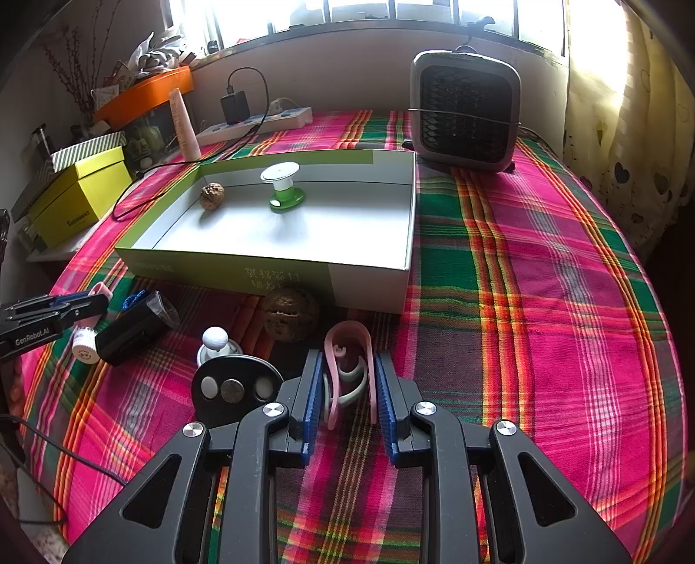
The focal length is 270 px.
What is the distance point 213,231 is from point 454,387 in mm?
225

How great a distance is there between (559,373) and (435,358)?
0.08 metres

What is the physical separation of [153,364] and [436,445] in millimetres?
170

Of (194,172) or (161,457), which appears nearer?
(161,457)

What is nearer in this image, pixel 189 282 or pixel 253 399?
pixel 253 399

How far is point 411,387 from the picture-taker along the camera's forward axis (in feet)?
0.30

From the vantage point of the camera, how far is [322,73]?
447 mm

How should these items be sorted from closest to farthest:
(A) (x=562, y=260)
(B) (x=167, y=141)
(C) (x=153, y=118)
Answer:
1. (A) (x=562, y=260)
2. (C) (x=153, y=118)
3. (B) (x=167, y=141)

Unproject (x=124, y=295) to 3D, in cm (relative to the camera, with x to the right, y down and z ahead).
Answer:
(-20.4, 0.4, 18.4)

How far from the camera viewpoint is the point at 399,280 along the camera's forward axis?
0.12 meters

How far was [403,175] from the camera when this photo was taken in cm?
22.4

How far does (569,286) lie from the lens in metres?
0.14

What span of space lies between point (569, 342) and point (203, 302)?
24.1 cm

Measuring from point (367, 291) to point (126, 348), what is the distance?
0.528 feet

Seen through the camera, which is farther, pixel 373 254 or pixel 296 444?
pixel 373 254

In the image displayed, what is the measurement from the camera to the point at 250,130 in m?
0.39

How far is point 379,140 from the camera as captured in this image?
324mm

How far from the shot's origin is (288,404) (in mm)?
82

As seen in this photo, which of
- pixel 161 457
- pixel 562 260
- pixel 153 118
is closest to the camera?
pixel 161 457

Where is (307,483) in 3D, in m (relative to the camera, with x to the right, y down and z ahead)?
(-0.017, 0.084, 0.095)

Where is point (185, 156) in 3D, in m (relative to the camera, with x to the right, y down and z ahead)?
(-0.286, -0.241, 0.371)

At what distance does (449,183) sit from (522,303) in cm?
14.4

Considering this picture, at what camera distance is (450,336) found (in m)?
0.14
